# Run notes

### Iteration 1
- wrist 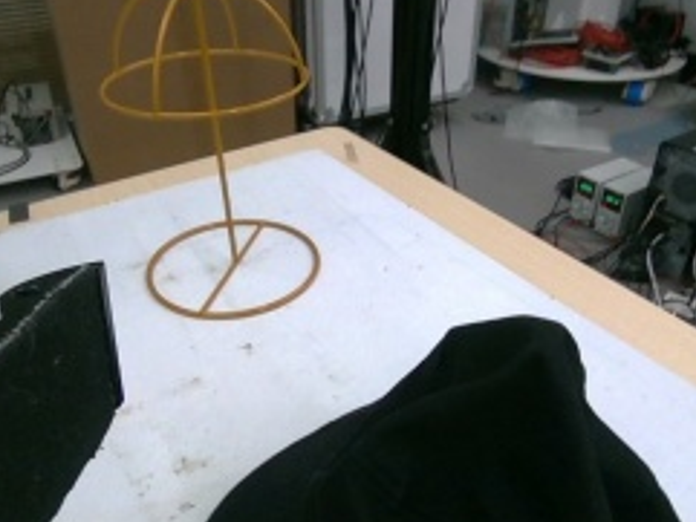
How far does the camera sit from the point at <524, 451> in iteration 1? The distance from the camera to the point at <524, 451> in iteration 1 is 0.21 m.

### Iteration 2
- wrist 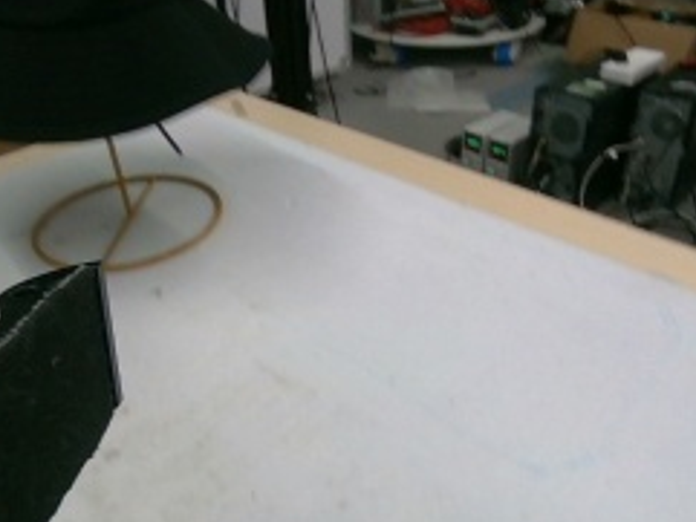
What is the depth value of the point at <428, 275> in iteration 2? The point at <428, 275> in iteration 2 lies at roughly 0.46 m from the camera.
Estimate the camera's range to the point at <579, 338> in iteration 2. In camera coordinates, the point at <579, 338> in iteration 2 has a depth of 0.39 m.
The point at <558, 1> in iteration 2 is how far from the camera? The range from the camera to the point at <558, 1> in iteration 2 is 3.15 m.
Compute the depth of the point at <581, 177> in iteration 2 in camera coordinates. Along the camera's viewing axis, the point at <581, 177> in iteration 2 is 1.67 m out.
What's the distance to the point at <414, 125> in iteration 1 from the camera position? From the lens, the point at <414, 125> in iteration 1 is about 1.67 m away.
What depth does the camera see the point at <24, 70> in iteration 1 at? From where the picture was taken, the point at <24, 70> in iteration 1 is about 2.54 m away.
